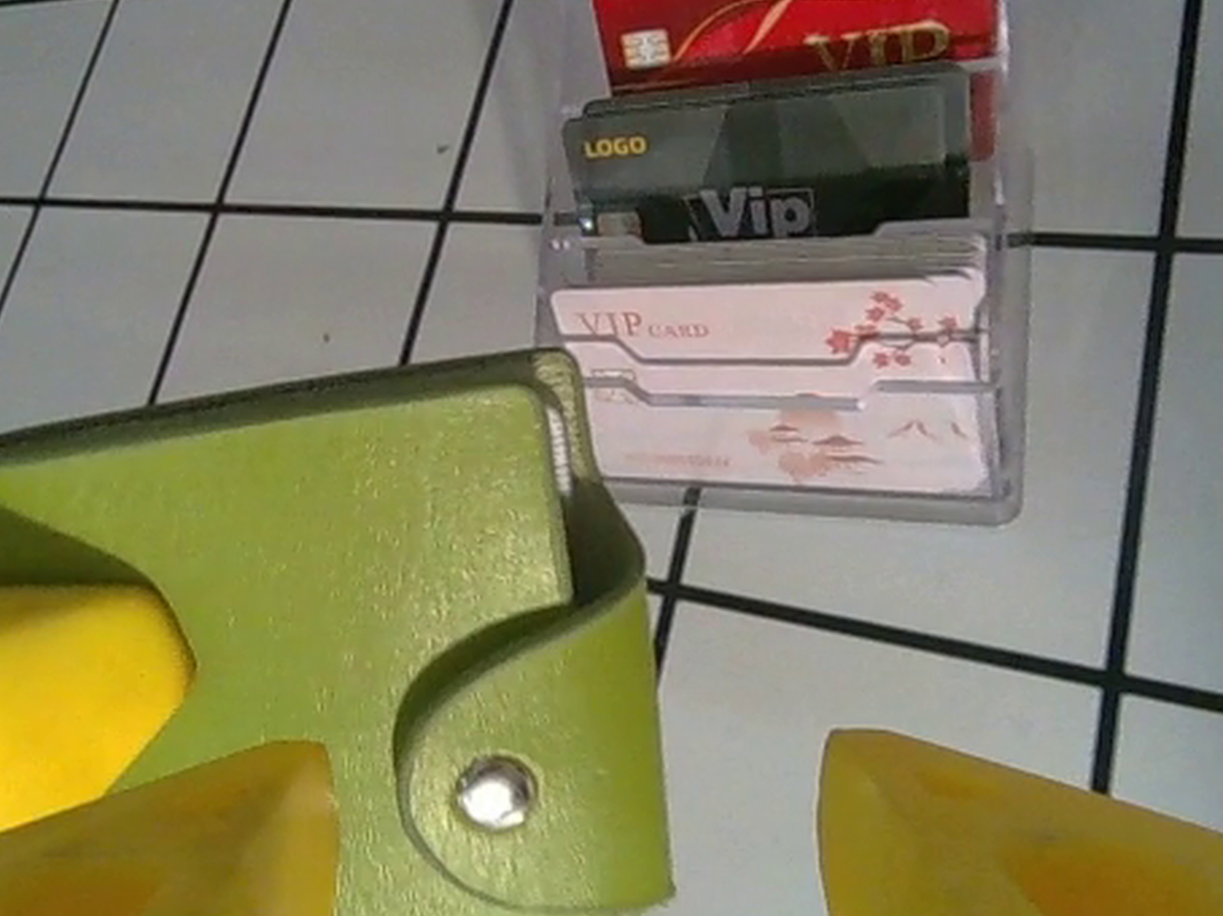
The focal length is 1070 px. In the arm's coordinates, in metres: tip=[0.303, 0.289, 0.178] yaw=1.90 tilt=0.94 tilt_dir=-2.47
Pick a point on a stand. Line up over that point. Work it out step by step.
Stand: pixel (822, 505)
Where the gripper would land: (889, 826)
Error right in the picture ≈ -0.006 m
Error up in the picture ≈ 0.073 m
Picture right, in the arm's axes = (cos(yaw), sin(yaw)) = (cos(1.90), sin(1.90)) = (-0.323, 0.946)
Picture up, in the arm's axes = (-sin(yaw), cos(yaw)) = (-0.946, -0.323)
Move = error right × picture right + error up × picture up = -0.006 × (-0.323, 0.946) + 0.073 × (-0.946, -0.323) = (-0.067, -0.029) m
Goal = tip + move = (0.303, 0.289) + (-0.067, -0.029) = (0.236, 0.260) m
Distance to move = √((-0.067)² + (-0.029)²) = 0.073 m
Lined up before moving (within 0.02 m)? 0.073 ≥ 0.02, so no
